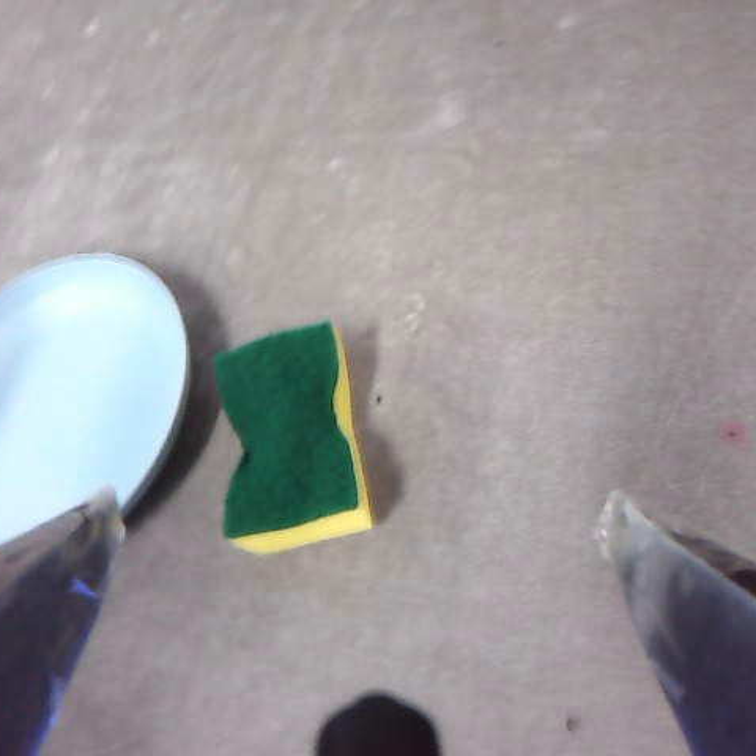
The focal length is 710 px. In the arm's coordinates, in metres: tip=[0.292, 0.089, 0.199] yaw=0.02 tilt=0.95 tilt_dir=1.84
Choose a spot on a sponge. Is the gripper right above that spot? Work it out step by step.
Sponge: pixel (293, 433)
Spot straight below the gripper: (511, 670)
Offset right in the picture: about -0.085 m
Offset up in the picture: about 0.100 m
Picture right, in the arm's axes = (cos(yaw), sin(yaw)) = (cos(0.02), sin(0.02)) = (1.000, 0.020)
Picture up, in the arm's axes = (-sin(yaw), cos(yaw)) = (-0.020, 1.000)
Move = offset right * picture right + offset up * picture up = -0.085 * (1.000, 0.020) + 0.100 * (-0.020, 1.000) = (-0.087, 0.098) m
Goal = tip + move = (0.292, 0.089) + (-0.087, 0.098) = (0.205, 0.187) m
Length of the move = sqrt((-0.087)^2 + 0.098^2) = 0.131 m
Lined up (within 0.02 m)? 0.131 >= 0.02, so no
